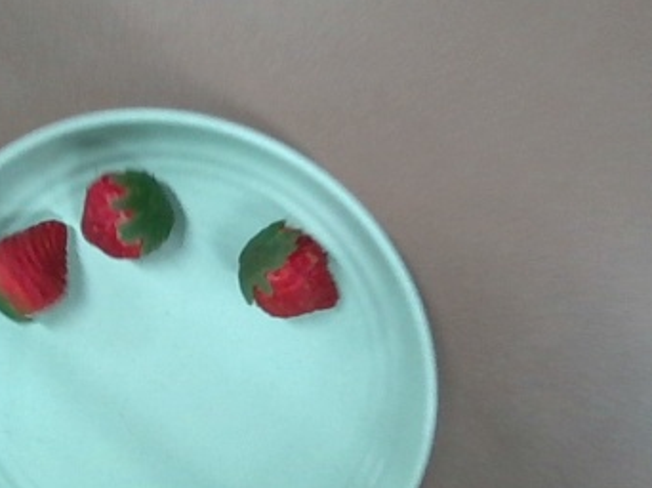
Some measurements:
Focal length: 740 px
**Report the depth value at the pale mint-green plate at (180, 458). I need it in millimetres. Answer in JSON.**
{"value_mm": 297}

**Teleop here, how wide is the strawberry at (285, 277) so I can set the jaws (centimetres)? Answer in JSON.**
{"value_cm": 3.0}

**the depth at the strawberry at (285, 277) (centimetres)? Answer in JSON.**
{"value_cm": 24.2}

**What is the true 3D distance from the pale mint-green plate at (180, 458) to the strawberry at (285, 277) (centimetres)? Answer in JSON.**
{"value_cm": 9.6}

